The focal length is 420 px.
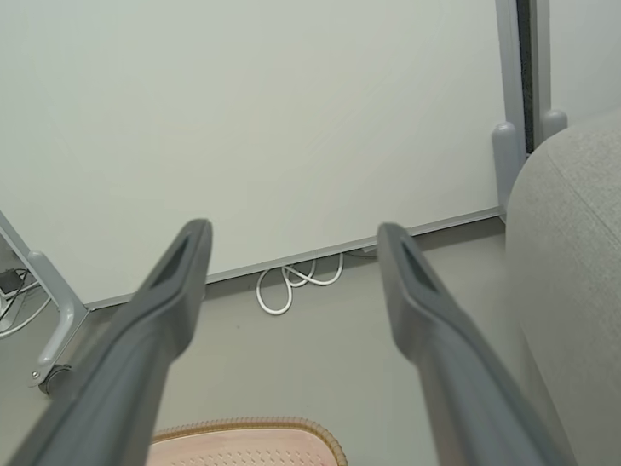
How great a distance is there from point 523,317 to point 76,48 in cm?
74.9

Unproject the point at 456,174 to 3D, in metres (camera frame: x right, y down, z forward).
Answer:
(0.261, -0.107, 0.753)

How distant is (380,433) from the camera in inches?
23.45

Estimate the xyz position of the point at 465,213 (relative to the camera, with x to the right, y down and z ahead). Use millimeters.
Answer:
(294, -38, 799)

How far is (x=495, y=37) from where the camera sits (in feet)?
2.035

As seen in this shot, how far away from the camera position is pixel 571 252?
1.129ft

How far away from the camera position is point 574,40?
2.039 feet

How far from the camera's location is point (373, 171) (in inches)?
29.63

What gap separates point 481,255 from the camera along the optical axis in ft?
2.665

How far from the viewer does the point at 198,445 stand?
0.505 meters

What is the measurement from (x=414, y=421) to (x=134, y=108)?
658 mm

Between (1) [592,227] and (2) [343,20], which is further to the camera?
(2) [343,20]

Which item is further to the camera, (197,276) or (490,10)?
(490,10)

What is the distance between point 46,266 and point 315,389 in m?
0.641

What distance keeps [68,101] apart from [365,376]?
0.676 m

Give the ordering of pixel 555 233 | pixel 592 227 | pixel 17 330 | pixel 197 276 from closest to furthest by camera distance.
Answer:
pixel 197 276 < pixel 592 227 < pixel 555 233 < pixel 17 330

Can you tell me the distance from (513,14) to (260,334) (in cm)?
69.5

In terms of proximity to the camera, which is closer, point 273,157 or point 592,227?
point 592,227

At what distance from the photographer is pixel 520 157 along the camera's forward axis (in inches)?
28.79

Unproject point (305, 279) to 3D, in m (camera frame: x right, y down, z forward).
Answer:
(-0.013, 0.098, 0.905)

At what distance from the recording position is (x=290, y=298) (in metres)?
0.876

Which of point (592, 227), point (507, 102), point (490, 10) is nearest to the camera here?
point (592, 227)

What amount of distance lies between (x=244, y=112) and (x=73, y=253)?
0.499 meters
